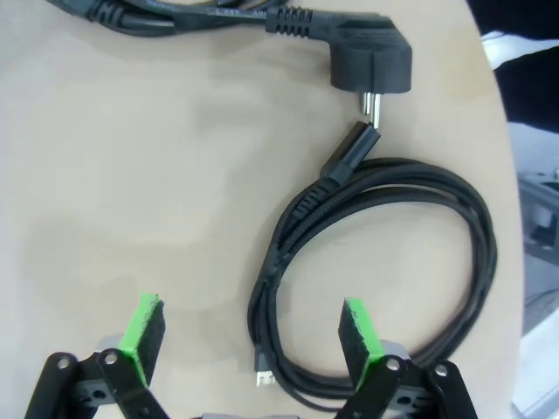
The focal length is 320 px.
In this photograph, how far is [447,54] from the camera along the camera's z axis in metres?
0.145

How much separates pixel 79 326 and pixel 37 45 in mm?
176

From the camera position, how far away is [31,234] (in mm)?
150

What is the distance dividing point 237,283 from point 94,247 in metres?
0.084

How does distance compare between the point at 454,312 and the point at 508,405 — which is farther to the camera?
the point at 508,405

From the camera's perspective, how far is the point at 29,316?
0.544 feet

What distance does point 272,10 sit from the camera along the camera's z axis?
113mm

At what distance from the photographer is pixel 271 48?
138mm

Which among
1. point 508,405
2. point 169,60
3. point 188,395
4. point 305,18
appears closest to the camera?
point 305,18

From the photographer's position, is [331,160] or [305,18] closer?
[305,18]

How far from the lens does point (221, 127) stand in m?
0.147

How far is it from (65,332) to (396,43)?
25.3cm

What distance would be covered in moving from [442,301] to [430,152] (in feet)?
0.335

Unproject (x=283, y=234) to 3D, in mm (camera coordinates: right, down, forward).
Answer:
(2, 9, 155)

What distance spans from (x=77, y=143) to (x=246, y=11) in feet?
0.351

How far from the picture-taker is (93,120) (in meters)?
0.138

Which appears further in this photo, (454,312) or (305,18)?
(454,312)

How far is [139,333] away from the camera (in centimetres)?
9.9

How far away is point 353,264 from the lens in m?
0.175

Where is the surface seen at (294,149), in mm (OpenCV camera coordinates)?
(7, -33, 153)

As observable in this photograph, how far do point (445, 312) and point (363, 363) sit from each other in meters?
0.134

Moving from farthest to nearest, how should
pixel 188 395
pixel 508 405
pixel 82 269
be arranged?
1. pixel 508 405
2. pixel 188 395
3. pixel 82 269

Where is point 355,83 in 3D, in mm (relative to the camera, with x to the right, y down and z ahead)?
(31, -55, 120)
